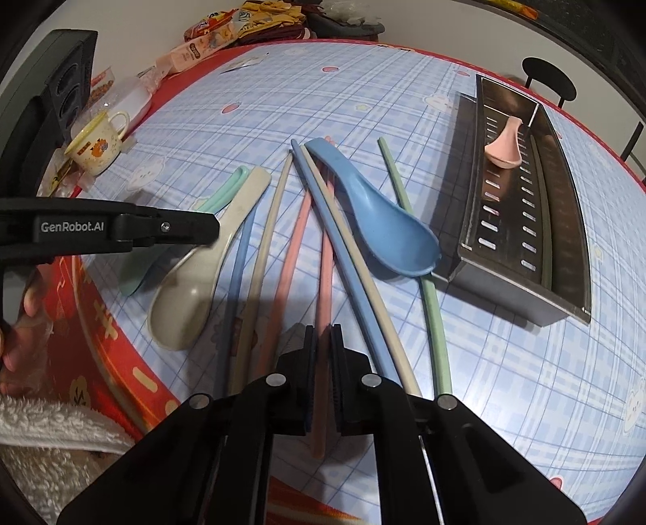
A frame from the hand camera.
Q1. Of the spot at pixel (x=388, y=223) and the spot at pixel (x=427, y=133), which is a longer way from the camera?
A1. the spot at pixel (x=427, y=133)

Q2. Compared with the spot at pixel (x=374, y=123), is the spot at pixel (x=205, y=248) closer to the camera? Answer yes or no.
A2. yes

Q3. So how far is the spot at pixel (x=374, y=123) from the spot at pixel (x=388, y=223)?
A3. 13.0cm

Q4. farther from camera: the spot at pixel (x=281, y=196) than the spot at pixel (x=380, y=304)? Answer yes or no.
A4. yes

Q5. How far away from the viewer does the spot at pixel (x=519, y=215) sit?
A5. 14.6cm

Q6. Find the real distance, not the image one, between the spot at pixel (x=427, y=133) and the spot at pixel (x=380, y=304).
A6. 17.5cm

